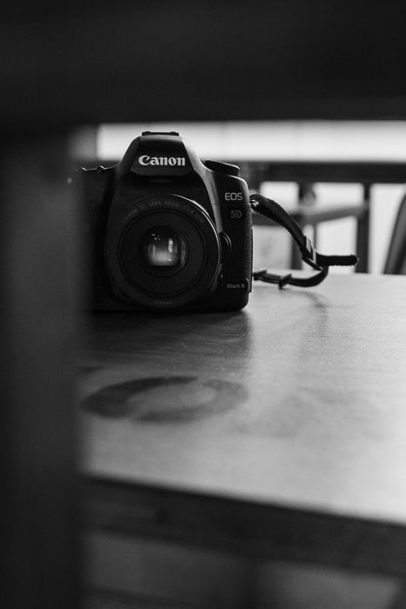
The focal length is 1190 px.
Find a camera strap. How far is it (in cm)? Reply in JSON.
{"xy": [302, 244], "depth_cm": 82.3}
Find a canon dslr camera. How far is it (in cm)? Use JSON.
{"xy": [167, 229], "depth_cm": 71.5}
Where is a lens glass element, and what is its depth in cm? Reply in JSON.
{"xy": [163, 247], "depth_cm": 71.3}
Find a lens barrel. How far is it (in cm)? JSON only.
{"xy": [163, 251], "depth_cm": 71.3}
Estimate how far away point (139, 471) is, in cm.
46.4
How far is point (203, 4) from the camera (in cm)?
33.2
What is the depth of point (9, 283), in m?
0.359
